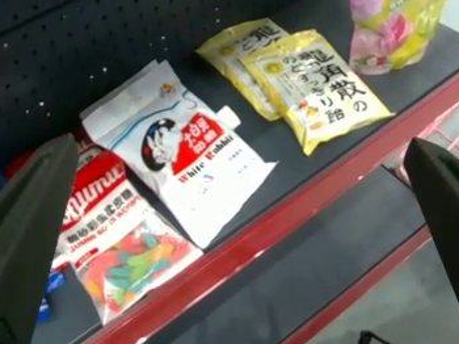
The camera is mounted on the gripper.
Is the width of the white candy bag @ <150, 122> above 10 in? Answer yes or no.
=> No.
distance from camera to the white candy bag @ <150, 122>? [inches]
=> 21.2 in.
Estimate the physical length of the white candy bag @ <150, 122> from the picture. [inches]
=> 8.7 in.
